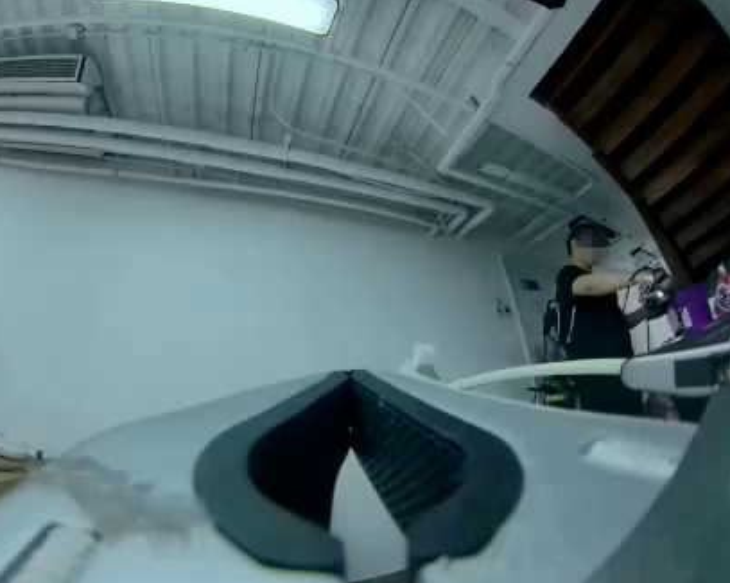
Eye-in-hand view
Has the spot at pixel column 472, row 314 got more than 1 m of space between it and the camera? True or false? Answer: True.
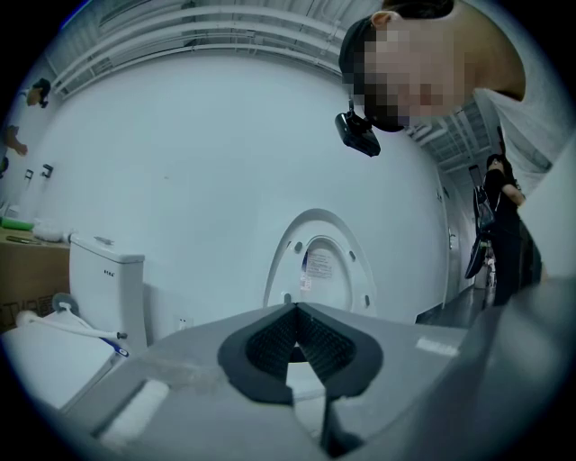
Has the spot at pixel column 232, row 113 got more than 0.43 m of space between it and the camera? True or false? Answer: True.
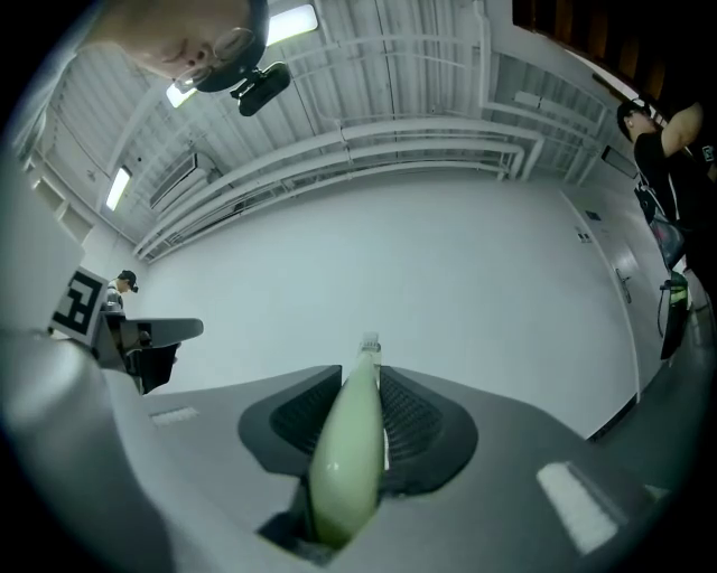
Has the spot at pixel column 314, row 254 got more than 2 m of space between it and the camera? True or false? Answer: False.
